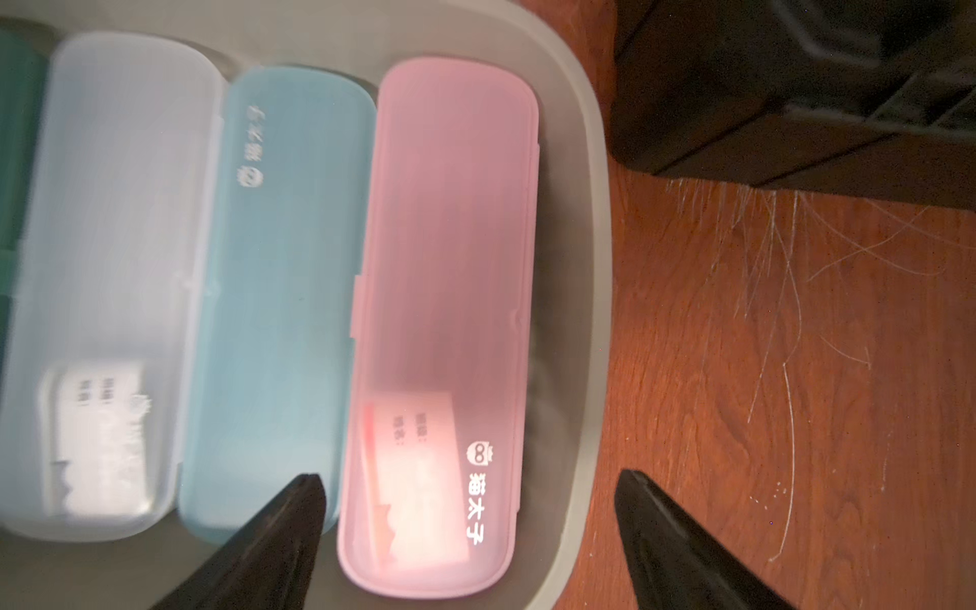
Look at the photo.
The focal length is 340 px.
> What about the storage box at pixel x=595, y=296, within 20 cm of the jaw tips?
yes
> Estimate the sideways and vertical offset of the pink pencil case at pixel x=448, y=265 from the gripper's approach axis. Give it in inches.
Move 0.6 in to the left and 1.4 in up.
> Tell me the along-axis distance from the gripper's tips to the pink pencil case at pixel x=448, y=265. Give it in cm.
I'd say 8.0 cm.
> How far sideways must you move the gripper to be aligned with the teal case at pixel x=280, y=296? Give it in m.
Probably 0.096 m to the left.
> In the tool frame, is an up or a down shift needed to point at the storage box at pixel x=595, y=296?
In the gripper frame, the vertical direction toward the storage box at pixel x=595, y=296 is up.
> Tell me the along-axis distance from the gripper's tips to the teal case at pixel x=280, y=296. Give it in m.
It's 0.084 m.
